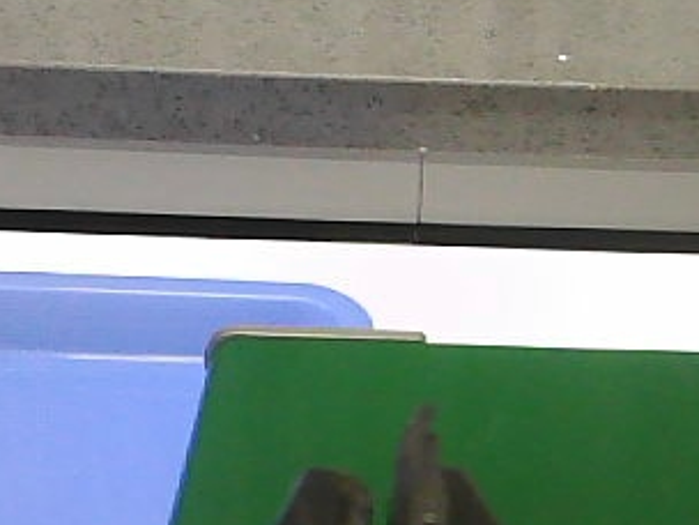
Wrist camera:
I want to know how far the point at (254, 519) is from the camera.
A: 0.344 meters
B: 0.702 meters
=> A
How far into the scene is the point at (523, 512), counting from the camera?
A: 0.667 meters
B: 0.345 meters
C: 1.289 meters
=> B
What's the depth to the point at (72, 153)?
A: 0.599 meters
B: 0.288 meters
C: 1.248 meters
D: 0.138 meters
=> A
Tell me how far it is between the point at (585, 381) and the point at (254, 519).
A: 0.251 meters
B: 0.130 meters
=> B
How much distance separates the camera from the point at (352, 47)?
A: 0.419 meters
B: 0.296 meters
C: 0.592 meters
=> C
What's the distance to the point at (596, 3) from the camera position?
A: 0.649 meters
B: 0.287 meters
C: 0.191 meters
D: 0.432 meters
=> A
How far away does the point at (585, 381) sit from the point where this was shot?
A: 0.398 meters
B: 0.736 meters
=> A
